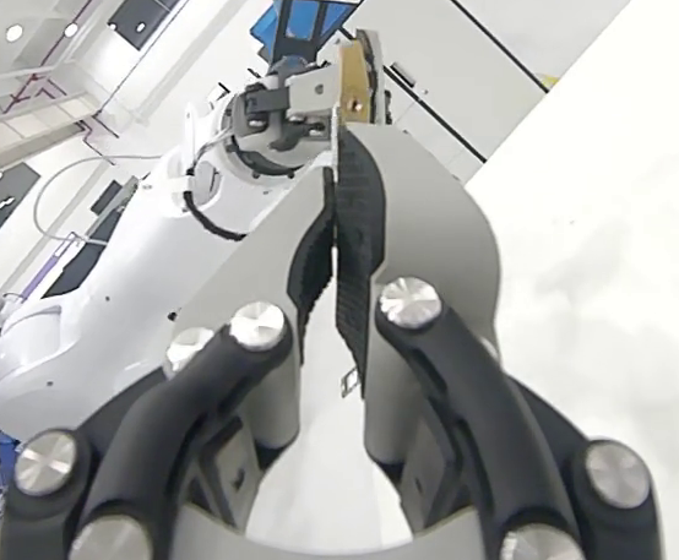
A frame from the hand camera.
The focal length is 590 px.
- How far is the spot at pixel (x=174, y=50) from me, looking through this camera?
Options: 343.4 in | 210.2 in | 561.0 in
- 210.2 in
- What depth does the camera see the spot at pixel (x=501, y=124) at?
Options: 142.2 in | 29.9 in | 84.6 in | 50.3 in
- 84.6 in
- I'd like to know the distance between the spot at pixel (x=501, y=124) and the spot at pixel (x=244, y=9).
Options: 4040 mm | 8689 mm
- 4040 mm
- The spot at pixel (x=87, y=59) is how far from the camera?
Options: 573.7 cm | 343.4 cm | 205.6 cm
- 573.7 cm
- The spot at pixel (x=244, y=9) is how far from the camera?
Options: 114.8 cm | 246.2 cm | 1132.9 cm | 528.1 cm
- 528.1 cm
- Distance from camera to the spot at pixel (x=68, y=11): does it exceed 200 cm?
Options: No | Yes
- Yes
